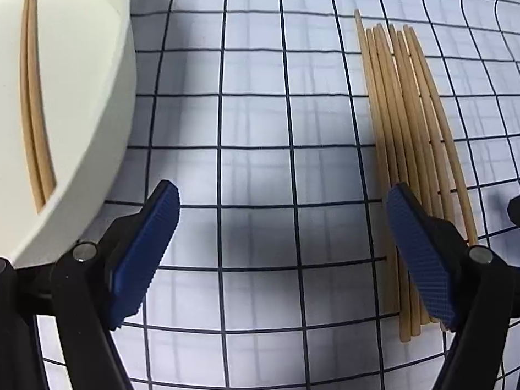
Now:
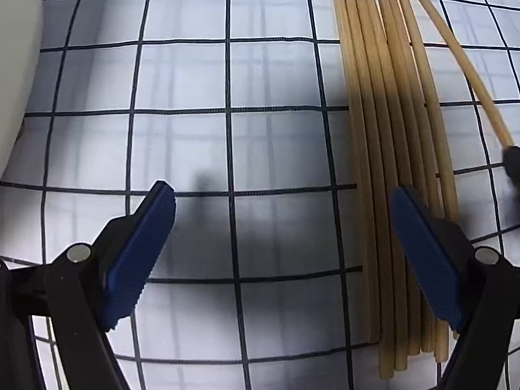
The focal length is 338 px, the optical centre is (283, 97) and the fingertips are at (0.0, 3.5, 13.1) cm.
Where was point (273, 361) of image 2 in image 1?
[325, 328]
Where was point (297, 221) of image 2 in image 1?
[341, 225]
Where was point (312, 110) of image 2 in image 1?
[350, 147]
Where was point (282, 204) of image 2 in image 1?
[330, 213]
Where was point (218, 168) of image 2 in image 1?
[284, 188]
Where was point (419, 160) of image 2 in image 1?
[426, 181]
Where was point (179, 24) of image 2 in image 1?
[249, 81]
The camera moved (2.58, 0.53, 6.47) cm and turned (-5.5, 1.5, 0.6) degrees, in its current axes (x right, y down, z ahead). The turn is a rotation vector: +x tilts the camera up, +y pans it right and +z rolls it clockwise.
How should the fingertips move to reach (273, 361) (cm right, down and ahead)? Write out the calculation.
Same point in image 1: (325, 328)
Lens distortion: too large to triangulate
Depth by eye ~ 11.4 cm
Right of the camera ~ -0.4 cm
Down from the camera ~ 11.5 cm
From the fingertips = (right, down, depth) - fingertips = (-0.4, 11.5, 11.4) - (0.0, 3.5, 13.1) = (-0.4, 8.0, -1.7) cm
Would closing now pinch that exact spot? no
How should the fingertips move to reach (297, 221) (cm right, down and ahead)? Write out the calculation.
Same point in image 1: (341, 225)
Lens distortion: too large to triangulate
Depth by eye ~ 14.2 cm
Right of the camera ~ 0.6 cm
Down from the camera ~ 5.5 cm
From the fingertips = (right, down, depth) - fingertips = (0.6, 5.5, 14.2) - (0.0, 3.5, 13.1) = (0.6, 2.0, 1.1) cm
Would closing now pinch that exact spot? no
